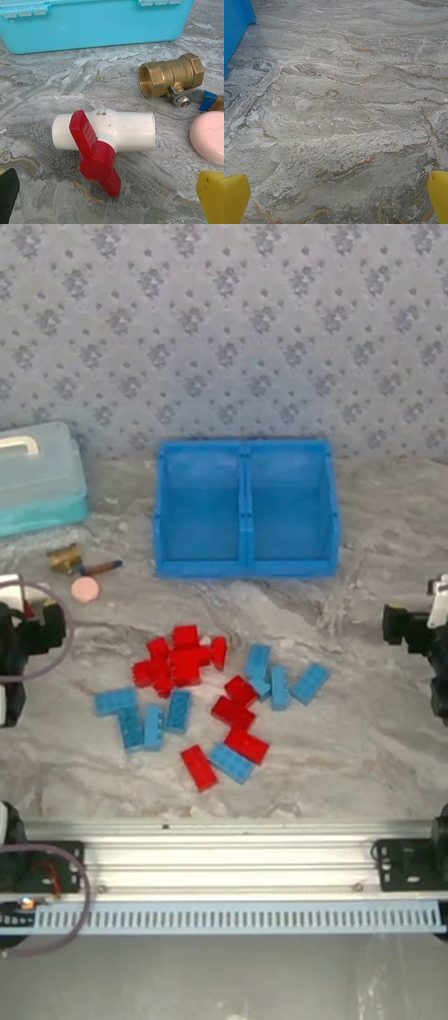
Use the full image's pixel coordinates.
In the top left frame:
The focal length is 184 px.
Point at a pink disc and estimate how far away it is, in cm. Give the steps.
Location: (220, 138)
Opposite edges: (219, 111), (219, 165)
Size in pixels = 165 − 111 = 54 px
Actual size ≈ 4.6 cm
Distance = focal length × actual size ÷ size in pixels = 184 × 4.6 ÷ 54 = 15.7 cm
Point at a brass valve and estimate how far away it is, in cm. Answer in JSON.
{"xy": [173, 77], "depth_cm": 17.6}
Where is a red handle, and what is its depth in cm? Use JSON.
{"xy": [97, 161], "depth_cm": 11.3}
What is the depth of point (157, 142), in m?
0.17
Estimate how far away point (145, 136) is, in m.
0.13
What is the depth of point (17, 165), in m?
0.16
